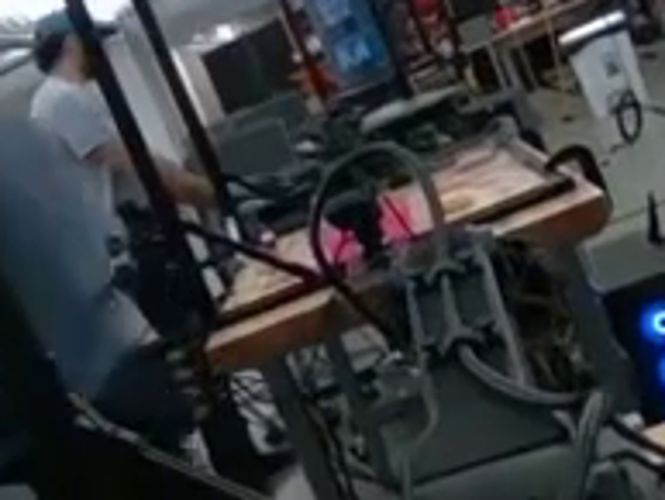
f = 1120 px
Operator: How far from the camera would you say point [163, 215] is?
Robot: 227.1 cm from the camera.
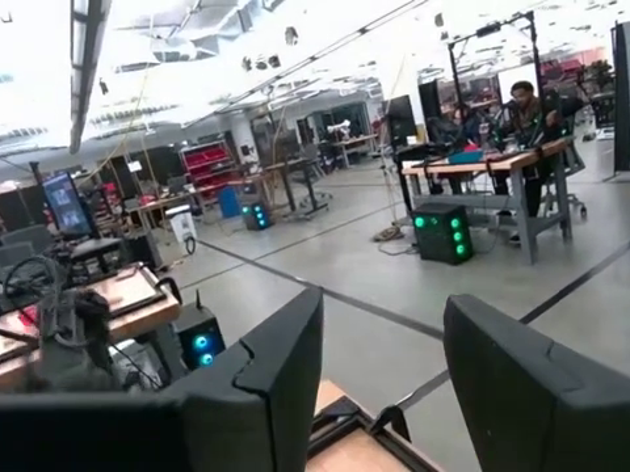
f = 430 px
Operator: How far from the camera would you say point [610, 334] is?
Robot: 213.8 cm from the camera.
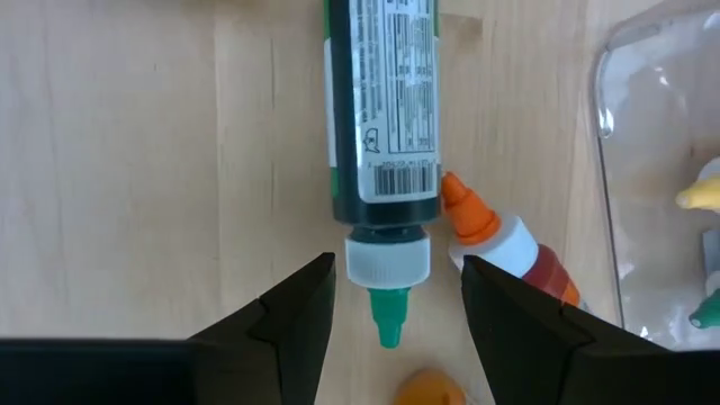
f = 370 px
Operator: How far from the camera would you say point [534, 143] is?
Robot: 15.1 cm from the camera.
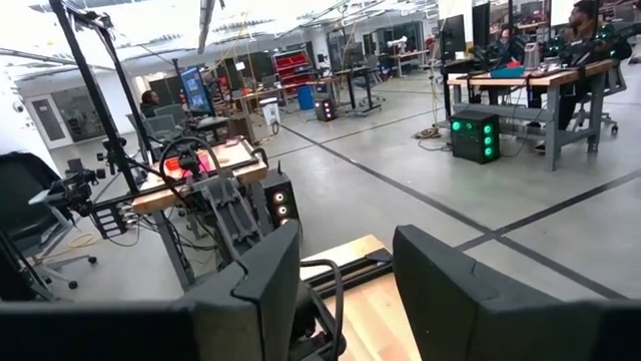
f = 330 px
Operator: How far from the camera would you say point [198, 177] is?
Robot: 191.1 cm from the camera.
